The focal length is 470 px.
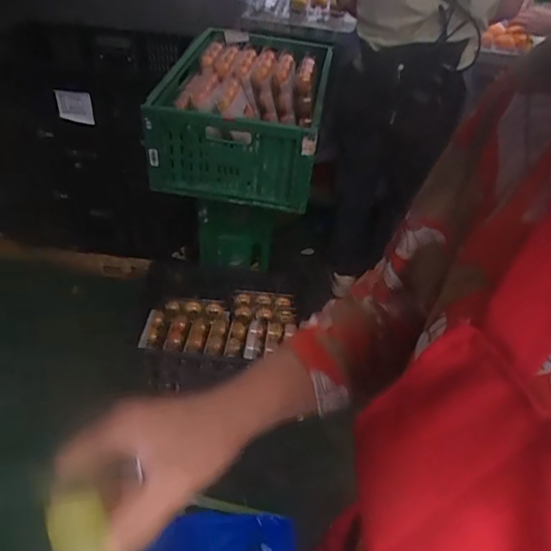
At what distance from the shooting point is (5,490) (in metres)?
1.22

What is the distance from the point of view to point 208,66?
126.1cm

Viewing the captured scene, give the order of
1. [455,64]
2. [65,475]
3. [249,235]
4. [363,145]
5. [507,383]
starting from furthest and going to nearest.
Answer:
[249,235] → [363,145] → [455,64] → [65,475] → [507,383]

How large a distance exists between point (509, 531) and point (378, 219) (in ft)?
4.94

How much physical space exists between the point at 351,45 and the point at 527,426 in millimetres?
1251

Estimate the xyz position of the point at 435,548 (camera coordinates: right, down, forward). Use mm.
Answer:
(67, 114, 198)

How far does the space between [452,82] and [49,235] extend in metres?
1.35

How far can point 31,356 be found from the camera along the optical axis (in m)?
1.43

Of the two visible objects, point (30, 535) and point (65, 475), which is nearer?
point (65, 475)

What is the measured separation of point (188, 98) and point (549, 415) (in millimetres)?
1116

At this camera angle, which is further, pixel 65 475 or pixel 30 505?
pixel 30 505

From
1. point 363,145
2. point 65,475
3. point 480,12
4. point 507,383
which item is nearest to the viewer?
point 507,383

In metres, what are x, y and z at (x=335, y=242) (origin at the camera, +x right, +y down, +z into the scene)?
(0.243, -0.135, 1.922)

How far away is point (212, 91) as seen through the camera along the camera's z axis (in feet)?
3.94

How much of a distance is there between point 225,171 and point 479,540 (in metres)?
1.04

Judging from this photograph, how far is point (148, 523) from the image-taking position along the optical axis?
10.61 inches

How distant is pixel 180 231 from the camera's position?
1.76m

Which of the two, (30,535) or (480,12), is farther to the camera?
(30,535)

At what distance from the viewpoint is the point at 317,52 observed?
1345 millimetres

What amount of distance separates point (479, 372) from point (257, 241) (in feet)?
4.21

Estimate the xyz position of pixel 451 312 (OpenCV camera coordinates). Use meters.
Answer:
(0.084, 0.018, 0.225)

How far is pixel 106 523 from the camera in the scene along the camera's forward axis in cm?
26.1

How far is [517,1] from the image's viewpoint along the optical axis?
1063 millimetres
